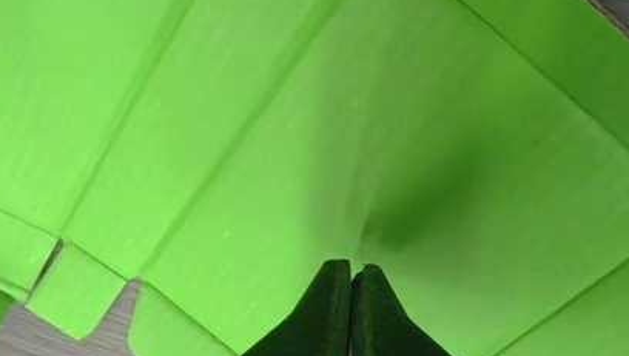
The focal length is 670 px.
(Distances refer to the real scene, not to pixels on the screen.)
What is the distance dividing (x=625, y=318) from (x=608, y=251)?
0.054 feet

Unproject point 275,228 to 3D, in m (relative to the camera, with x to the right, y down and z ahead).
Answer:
(-0.009, 0.012, 0.158)

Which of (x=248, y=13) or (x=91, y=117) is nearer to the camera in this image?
(x=248, y=13)

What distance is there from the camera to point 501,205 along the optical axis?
0.438 ft

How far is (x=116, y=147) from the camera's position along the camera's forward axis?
160mm

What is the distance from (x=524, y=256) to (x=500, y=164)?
0.022m

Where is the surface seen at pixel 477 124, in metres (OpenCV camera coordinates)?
(0.032, -0.010, 0.128)

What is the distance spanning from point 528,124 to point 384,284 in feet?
0.134

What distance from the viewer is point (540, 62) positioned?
118mm

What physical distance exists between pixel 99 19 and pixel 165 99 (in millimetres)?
21

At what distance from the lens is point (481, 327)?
0.490 feet

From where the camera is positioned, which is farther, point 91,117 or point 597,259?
point 91,117

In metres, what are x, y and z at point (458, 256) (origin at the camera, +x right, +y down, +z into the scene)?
(0.032, 0.017, 0.143)

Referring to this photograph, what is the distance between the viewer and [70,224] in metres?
0.178

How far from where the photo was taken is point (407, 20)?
124mm

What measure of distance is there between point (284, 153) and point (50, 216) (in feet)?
0.232

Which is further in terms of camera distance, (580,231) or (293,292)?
(293,292)

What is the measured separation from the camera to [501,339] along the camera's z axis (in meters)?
0.149

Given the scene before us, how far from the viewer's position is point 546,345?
14.5 centimetres

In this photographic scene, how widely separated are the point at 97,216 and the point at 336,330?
0.304ft

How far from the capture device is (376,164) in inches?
5.51
